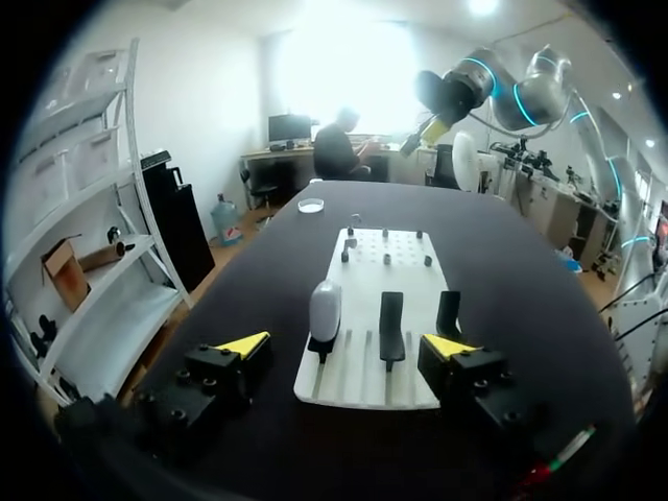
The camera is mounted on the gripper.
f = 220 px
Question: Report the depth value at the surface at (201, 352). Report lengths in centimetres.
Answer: Its depth is about 7cm.

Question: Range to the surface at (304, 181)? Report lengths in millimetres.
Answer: Estimated at 2697mm.

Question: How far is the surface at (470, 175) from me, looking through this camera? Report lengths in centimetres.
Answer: 100cm, roughly.

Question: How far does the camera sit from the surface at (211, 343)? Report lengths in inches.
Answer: Approximately 8in.

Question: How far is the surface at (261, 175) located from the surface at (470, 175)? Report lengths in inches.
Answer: It's about 96in.

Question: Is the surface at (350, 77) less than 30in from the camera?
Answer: No

